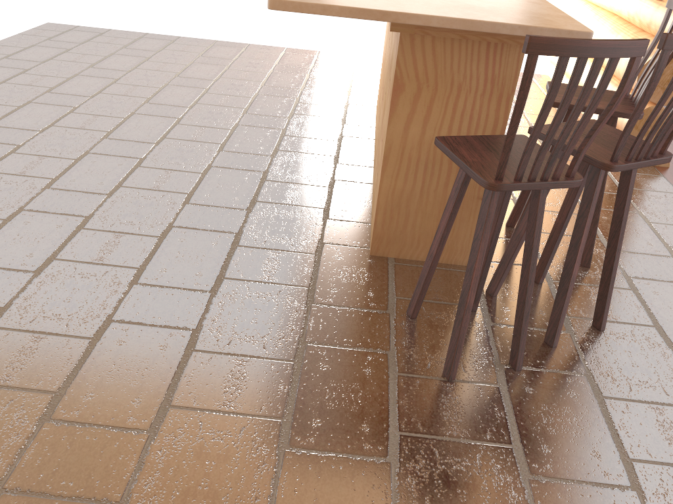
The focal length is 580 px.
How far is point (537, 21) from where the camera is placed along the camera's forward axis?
7.20 feet

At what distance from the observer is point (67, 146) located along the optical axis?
391 centimetres

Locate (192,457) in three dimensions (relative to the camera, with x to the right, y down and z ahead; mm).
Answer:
(-471, 671, 1905)

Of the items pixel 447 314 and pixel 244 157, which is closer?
pixel 447 314

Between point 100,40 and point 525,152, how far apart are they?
19.3ft

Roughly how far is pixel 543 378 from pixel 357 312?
0.83 metres

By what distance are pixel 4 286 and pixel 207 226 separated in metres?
1.02

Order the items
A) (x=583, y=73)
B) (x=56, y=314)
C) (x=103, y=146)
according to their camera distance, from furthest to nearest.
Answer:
(x=583, y=73), (x=103, y=146), (x=56, y=314)

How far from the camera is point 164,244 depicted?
9.78ft

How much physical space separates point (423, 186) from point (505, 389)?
105cm

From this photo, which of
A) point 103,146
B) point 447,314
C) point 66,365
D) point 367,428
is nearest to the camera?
point 367,428

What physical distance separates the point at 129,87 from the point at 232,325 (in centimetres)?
342

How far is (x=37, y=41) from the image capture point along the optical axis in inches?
240

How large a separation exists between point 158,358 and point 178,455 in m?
0.48

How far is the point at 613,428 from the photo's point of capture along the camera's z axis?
7.12ft

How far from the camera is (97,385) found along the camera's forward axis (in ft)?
6.99

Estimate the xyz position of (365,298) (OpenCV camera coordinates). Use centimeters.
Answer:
(14, 22, 273)

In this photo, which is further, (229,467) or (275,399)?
(275,399)

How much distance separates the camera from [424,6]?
7.40 ft

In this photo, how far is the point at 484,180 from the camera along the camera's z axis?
6.22 ft

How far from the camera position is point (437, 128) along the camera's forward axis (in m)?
2.68

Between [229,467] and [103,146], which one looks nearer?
[229,467]

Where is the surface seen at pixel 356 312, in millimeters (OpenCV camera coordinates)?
(91, 275, 2634)
